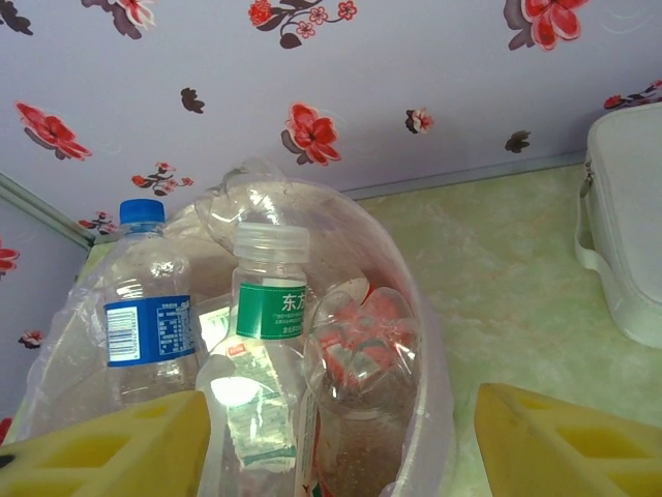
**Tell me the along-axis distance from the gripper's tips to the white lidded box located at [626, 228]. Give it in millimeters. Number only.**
289

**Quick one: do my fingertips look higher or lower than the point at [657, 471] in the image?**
higher

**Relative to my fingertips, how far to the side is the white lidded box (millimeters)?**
right by 280

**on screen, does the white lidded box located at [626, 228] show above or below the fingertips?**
above

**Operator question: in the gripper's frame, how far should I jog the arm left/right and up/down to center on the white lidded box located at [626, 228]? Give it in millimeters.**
right by 280, down by 71

